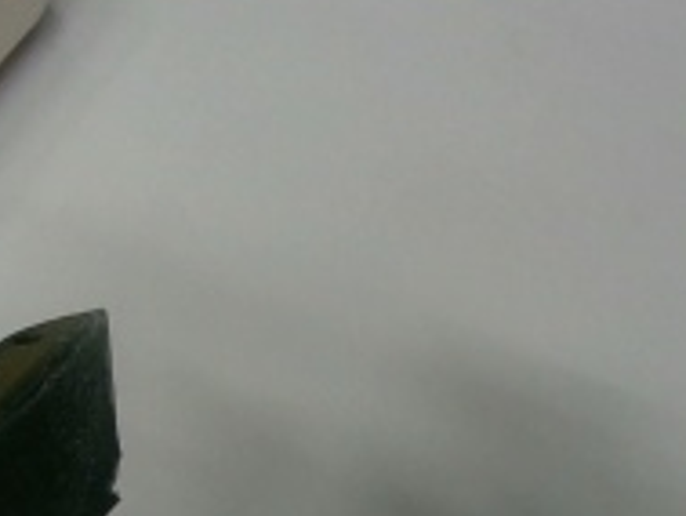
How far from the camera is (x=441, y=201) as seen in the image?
206mm

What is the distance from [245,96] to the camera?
224 millimetres

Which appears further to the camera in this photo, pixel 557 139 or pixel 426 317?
pixel 557 139

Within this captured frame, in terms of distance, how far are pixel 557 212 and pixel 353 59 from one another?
0.244 feet

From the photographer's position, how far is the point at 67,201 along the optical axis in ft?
0.664

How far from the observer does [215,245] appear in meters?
0.196

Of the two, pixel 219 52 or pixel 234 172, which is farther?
pixel 219 52

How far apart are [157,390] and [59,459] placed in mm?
96

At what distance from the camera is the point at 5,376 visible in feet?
0.255

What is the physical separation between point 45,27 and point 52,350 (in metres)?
0.181

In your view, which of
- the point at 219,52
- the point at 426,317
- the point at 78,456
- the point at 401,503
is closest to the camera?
the point at 78,456

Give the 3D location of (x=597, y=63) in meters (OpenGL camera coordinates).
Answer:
(0.074, 0.056, -0.234)

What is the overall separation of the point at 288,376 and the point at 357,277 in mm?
31

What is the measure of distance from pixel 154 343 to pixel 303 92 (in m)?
0.086

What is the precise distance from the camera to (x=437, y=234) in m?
0.200

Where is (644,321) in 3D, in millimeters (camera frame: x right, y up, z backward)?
(72, -15, -188)

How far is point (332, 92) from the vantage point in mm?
226

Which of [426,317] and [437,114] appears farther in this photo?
[437,114]

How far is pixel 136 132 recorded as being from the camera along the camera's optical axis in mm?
216

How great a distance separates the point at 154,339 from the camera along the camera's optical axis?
18.2 centimetres

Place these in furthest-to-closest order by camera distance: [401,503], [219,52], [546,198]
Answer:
[219,52] → [546,198] → [401,503]

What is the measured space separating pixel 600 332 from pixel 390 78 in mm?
94

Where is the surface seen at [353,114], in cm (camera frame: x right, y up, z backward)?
(0.3, 3.9, -22.2)
